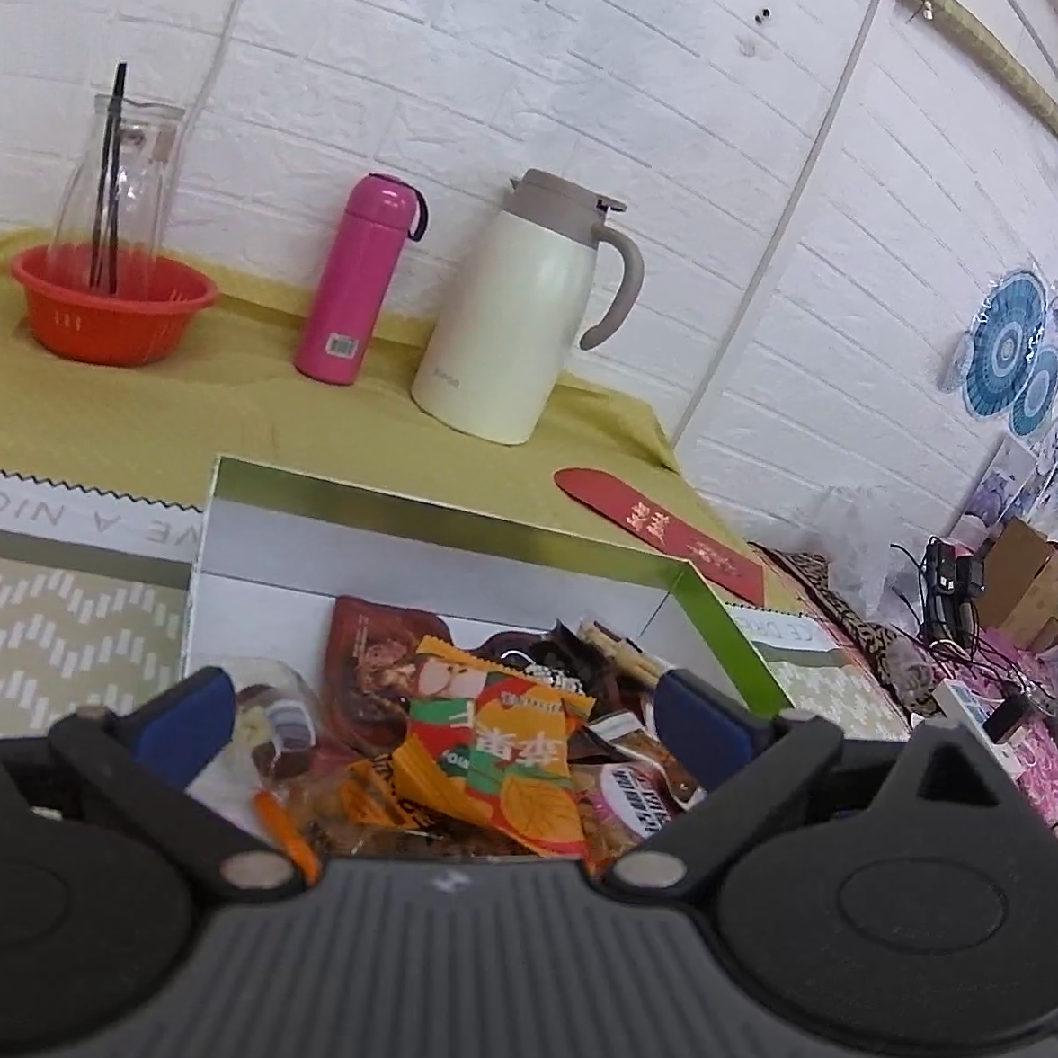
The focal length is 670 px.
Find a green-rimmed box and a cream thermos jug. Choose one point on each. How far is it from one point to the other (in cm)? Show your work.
Green-rimmed box: at (288, 541), depth ~ 32.1 cm
Cream thermos jug: at (508, 326), depth ~ 60.0 cm
Gap in the image plane ~ 22.5 cm
Depth gap = 60.0 - 32.1 = 27.9 cm
Total distance = sqrt(gap in the image plane**2 + depth gap**2) = sqrt(22.5**2 + 27.9**2) = 35.8 cm
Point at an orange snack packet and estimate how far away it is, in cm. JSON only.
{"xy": [483, 752], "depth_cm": 21.7}
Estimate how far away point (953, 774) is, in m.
0.07
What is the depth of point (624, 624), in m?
0.41
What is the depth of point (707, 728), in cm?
11.5
